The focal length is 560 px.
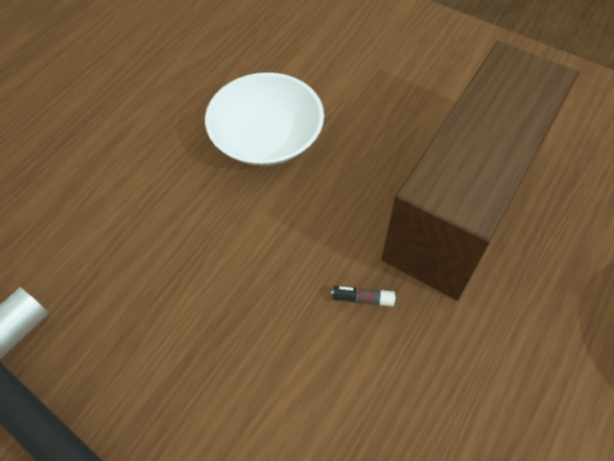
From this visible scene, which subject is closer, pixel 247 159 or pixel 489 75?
pixel 489 75

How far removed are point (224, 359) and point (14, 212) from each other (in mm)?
215

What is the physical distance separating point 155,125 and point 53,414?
252 millimetres

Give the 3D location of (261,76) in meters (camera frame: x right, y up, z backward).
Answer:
(-0.039, 0.133, -0.484)

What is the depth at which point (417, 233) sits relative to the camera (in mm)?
365

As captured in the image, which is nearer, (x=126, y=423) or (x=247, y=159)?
(x=126, y=423)

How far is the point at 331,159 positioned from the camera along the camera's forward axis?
0.472 meters

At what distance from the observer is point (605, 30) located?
5.826 feet

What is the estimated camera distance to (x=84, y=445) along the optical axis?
0.345m

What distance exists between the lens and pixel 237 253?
16.86 inches

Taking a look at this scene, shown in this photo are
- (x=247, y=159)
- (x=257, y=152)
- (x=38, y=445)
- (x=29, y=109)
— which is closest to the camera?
(x=38, y=445)

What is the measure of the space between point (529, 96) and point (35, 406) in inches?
15.03

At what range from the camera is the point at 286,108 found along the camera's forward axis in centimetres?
49.1

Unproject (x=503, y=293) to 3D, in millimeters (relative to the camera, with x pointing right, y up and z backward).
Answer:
(143, -46, -408)

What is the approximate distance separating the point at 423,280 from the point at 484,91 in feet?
0.458

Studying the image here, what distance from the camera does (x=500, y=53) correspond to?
40.7 centimetres

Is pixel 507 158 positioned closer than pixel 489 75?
Yes

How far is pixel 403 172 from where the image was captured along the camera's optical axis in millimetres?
464

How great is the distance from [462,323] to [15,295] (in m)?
0.311

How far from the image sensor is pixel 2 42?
1.804 feet

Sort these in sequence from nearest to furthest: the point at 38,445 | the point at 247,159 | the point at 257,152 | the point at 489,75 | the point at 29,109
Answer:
the point at 38,445 < the point at 489,75 < the point at 247,159 < the point at 257,152 < the point at 29,109

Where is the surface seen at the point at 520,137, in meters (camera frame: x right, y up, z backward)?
(0.140, 0.061, -0.367)

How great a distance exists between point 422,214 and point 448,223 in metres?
0.017
